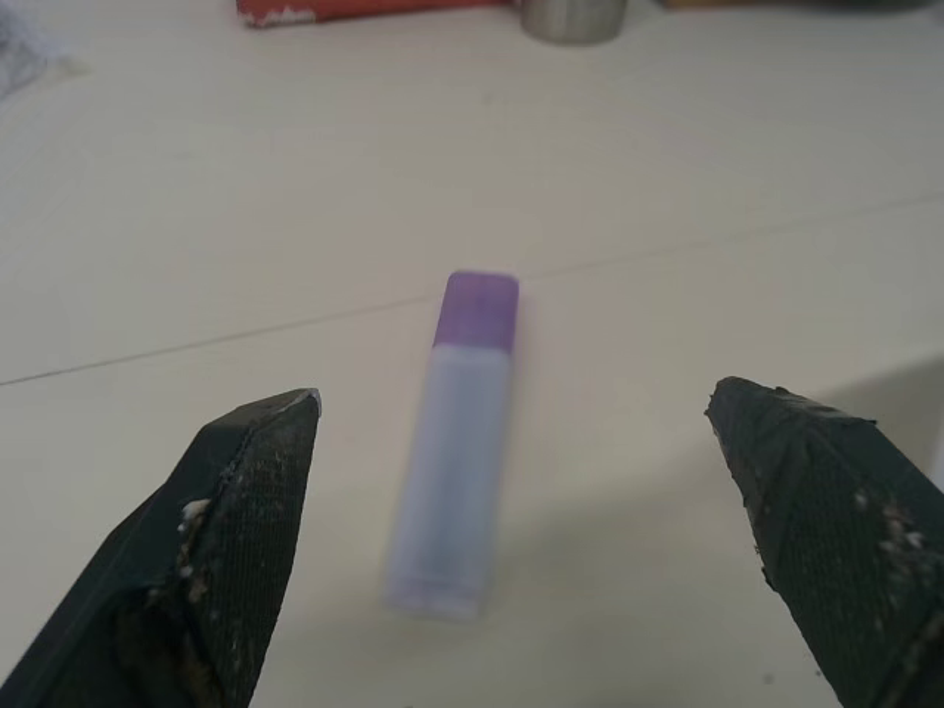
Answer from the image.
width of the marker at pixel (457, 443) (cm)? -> 2.9 cm, roughly.
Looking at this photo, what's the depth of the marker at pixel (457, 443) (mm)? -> I'd estimate 185 mm.
